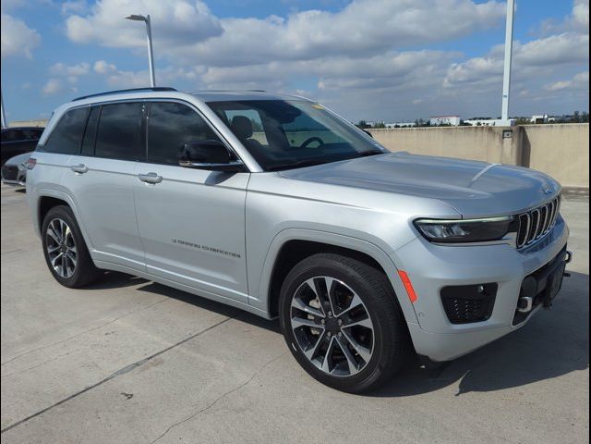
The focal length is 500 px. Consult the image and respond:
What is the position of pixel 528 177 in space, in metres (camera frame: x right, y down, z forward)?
(1.52, -0.29, 3.24)

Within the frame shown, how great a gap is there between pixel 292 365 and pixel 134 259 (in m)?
1.73

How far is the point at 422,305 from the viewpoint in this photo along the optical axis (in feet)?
8.39

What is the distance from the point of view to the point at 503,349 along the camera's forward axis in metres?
3.43

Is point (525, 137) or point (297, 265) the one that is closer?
point (297, 265)

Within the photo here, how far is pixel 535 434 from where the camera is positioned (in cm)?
256

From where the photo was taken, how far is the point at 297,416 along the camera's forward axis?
2.79 m

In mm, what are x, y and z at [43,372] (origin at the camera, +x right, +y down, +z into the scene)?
(-1737, 1036, 3424)

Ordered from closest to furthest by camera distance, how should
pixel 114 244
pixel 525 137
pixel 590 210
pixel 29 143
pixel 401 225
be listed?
pixel 401 225
pixel 114 244
pixel 590 210
pixel 525 137
pixel 29 143

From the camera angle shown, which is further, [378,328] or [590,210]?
[590,210]

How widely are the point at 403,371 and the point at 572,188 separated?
29.0 ft

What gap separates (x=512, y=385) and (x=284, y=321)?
144 centimetres

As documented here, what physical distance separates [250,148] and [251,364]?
4.85 ft

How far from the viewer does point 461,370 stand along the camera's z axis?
10.5 feet

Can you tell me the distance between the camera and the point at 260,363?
11.1ft

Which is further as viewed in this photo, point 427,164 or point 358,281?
point 427,164

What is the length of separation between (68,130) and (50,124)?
1.24 feet

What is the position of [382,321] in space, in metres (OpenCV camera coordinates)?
(0.47, 0.54, 2.70)

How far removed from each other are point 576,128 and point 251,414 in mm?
9754

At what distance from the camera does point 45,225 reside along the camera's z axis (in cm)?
507

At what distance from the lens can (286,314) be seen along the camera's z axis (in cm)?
316

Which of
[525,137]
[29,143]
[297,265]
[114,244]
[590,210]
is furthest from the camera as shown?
[29,143]

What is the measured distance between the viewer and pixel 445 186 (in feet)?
9.27
